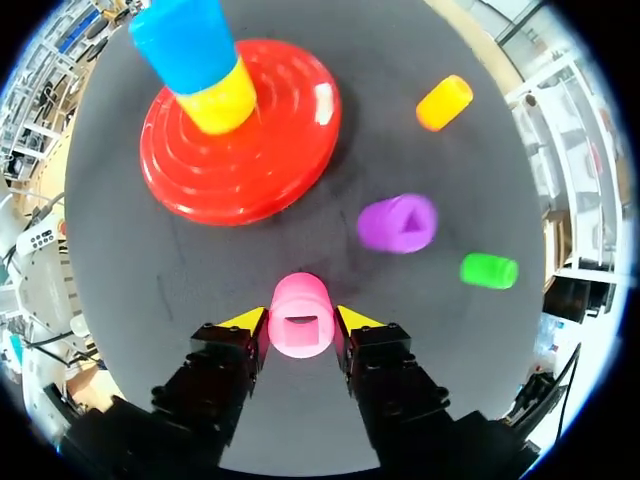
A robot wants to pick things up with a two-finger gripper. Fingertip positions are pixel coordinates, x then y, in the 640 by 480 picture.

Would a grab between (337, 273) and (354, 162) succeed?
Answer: No

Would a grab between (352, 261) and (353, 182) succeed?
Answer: No

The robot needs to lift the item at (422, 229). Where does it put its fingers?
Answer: [[386, 185], [392, 263]]

